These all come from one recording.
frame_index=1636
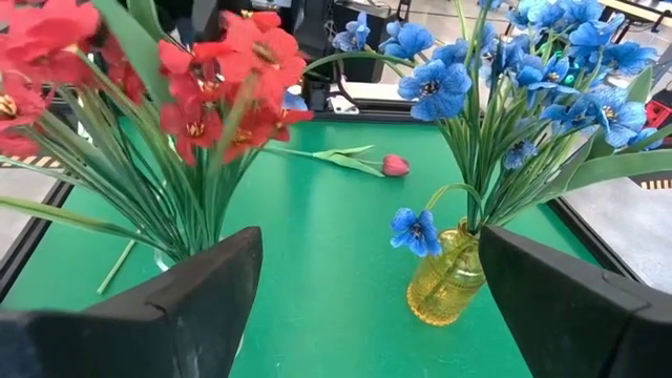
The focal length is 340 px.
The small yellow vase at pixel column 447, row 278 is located 24 cm from the end effector's fingertips.
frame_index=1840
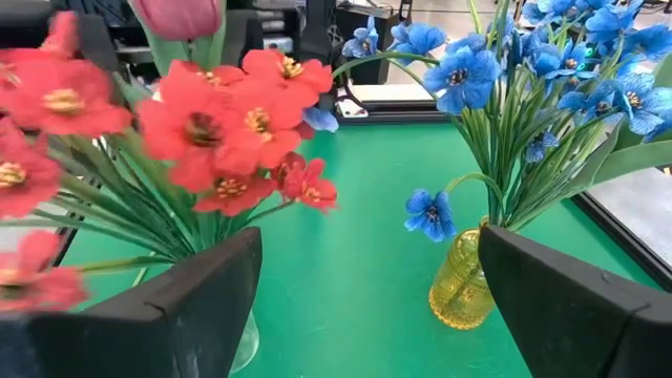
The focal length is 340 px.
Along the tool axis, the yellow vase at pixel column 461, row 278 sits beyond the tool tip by 17 cm.
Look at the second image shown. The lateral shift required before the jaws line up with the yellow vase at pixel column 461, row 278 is 11 cm to the right.
